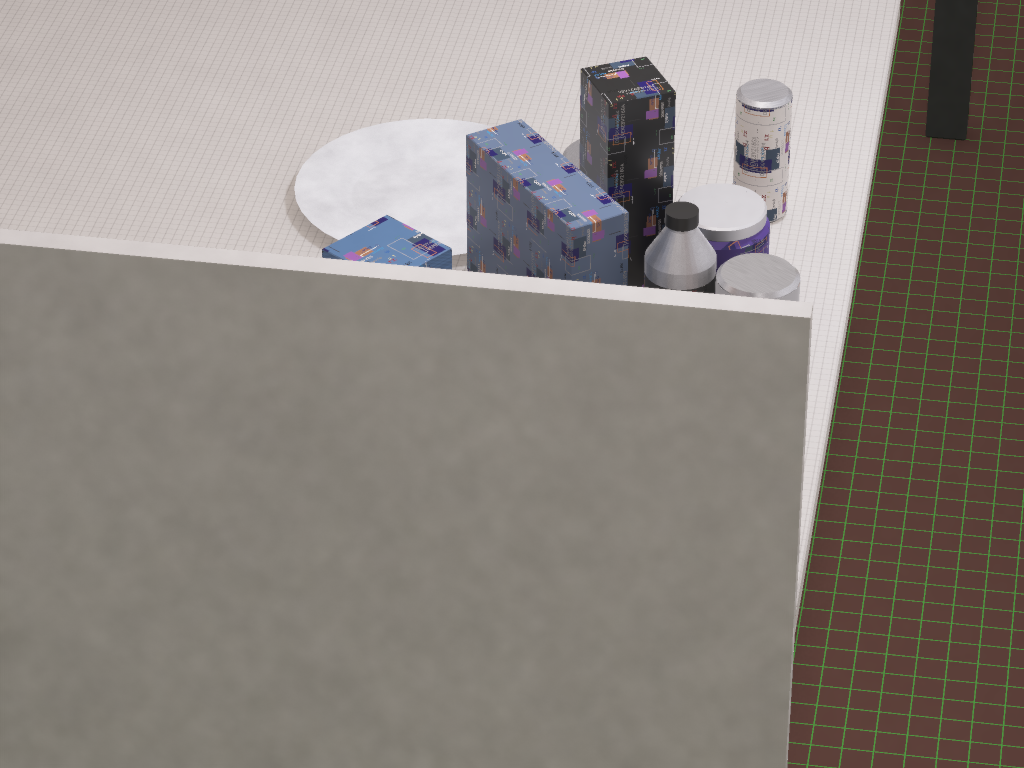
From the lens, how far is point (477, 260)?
3.236 metres

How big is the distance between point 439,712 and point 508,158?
1.969 feet

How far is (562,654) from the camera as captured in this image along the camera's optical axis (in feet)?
8.894

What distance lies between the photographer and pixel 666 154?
3.176 meters

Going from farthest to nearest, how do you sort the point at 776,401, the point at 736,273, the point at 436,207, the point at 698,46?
the point at 698,46, the point at 436,207, the point at 736,273, the point at 776,401

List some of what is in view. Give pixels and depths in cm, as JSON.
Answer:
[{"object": "can", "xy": [764, 142], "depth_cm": 328.9}]

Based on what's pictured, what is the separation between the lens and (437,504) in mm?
2650

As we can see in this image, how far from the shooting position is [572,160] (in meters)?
3.376

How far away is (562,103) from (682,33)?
19.4 centimetres

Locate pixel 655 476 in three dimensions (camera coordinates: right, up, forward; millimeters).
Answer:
(107, -69, 2600)

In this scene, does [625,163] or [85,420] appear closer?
[85,420]

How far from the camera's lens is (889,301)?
4.376m

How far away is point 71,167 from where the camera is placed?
135.24 inches

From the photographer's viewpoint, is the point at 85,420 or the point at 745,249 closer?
the point at 85,420

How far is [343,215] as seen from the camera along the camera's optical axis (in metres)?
3.341

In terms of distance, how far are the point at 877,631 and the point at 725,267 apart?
866mm

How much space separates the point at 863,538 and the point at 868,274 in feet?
1.833

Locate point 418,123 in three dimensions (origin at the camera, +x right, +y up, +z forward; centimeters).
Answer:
(-9.3, 25.9, 347.8)
